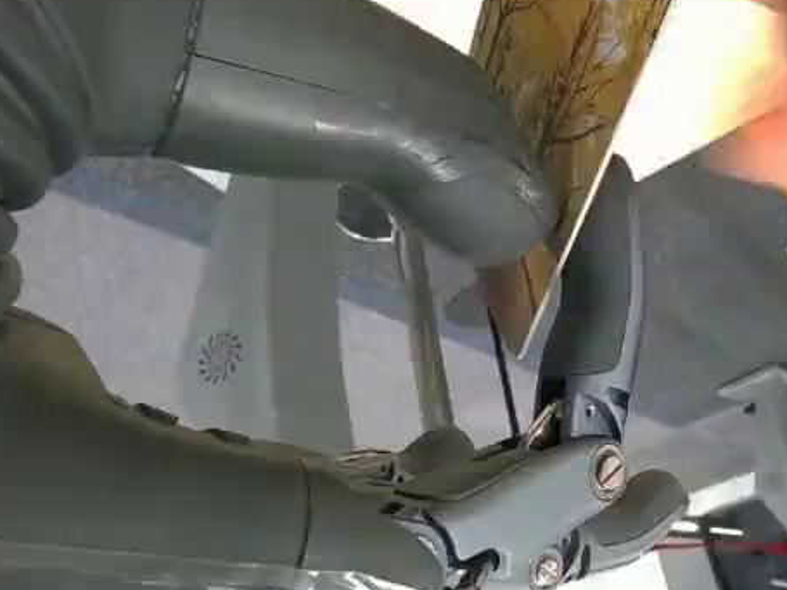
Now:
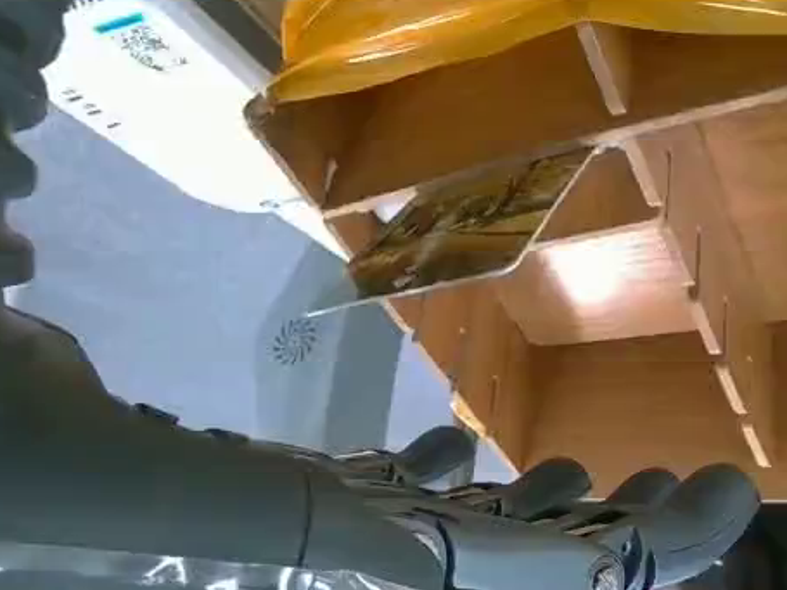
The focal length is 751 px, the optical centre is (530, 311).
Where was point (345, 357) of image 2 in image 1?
[279, 352]
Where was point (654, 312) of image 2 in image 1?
out of view
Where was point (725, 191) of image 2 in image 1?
out of view
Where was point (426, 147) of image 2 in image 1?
out of view
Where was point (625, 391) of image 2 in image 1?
out of view
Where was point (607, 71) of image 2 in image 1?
out of view
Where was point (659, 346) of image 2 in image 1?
out of view
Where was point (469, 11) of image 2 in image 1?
out of view
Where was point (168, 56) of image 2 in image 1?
out of view
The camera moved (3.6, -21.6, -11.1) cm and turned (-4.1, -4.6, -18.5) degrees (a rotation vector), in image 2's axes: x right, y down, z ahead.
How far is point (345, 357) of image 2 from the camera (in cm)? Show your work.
In image 1: (279, 352)
Lens distortion: small
Without the rotation = (279, 352) rotated by (4.1, 4.6, 18.5) degrees = (351, 228)
Disparity in y = 228 - 357 = -129 px
Pixels from centre = 228 - 311 = -83 px
Depth = (focal length * move down - pixels from centre * move ahead) / disparity = (751 * (-21.6) - (-83) * (-11.1)) / (-129) = (-16221.6 - 921.3) / (-129) = -17142.9 / (-129) = 132.9 cm
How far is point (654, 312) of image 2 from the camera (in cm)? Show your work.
In image 1: out of view, so can't triangulate
Depth by eye: about 27.2 cm
